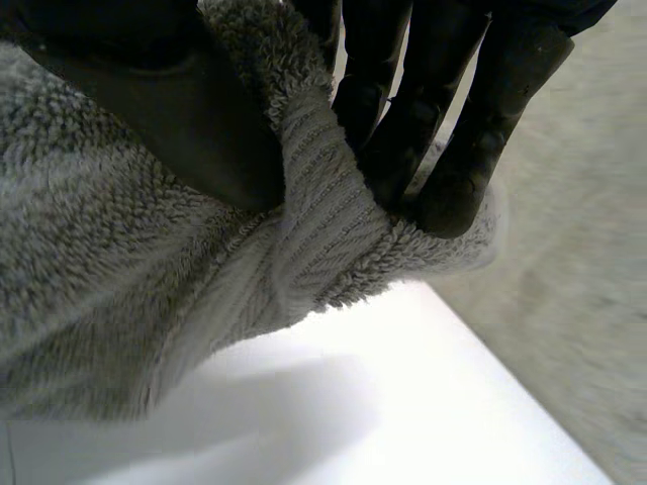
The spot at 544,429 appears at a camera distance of 48 centimetres.
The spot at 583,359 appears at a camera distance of 49 centimetres.
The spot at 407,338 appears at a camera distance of 47 centimetres.
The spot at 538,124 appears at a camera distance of 54 centimetres.
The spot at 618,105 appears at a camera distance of 48 centimetres.
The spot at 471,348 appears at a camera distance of 54 centimetres.
